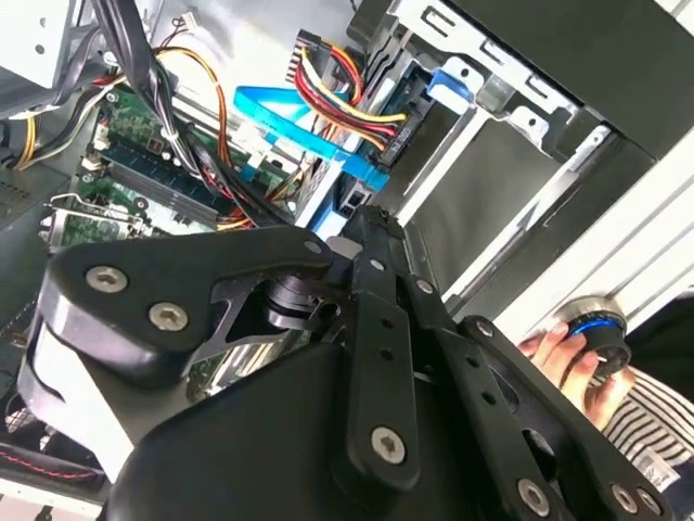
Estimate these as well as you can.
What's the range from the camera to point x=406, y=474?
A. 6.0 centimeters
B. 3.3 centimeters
A
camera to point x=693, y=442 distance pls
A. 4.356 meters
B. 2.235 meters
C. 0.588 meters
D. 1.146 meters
C
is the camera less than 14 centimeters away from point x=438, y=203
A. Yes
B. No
B
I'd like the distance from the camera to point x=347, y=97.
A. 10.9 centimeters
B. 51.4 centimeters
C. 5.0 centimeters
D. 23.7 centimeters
D
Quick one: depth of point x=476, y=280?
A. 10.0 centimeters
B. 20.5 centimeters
B
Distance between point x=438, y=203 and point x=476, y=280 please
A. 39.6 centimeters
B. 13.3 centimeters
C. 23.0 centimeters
B
